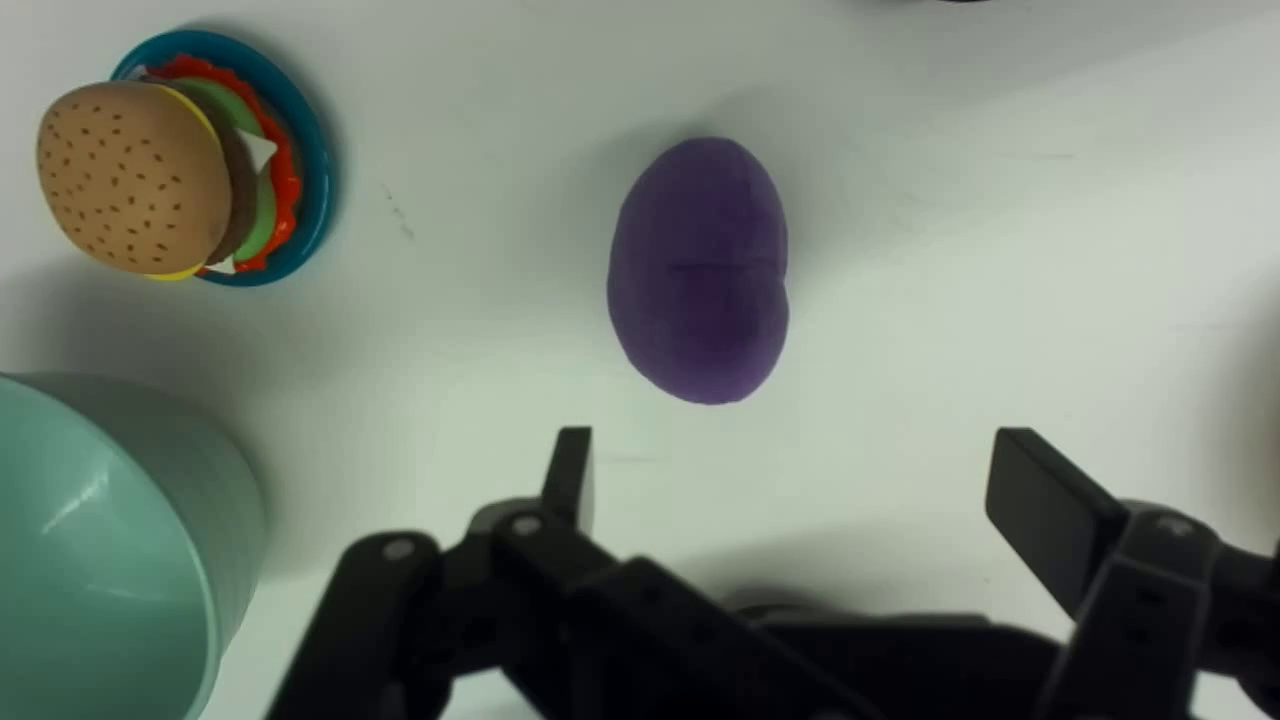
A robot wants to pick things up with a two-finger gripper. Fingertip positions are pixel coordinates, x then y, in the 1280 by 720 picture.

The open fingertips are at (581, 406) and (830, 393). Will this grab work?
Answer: No

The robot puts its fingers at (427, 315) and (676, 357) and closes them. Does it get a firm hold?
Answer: No

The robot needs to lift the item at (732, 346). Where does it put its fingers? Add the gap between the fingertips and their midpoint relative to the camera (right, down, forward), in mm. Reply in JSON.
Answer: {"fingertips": [[581, 269], [821, 266]], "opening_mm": 80, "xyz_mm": [18, -32, 243]}

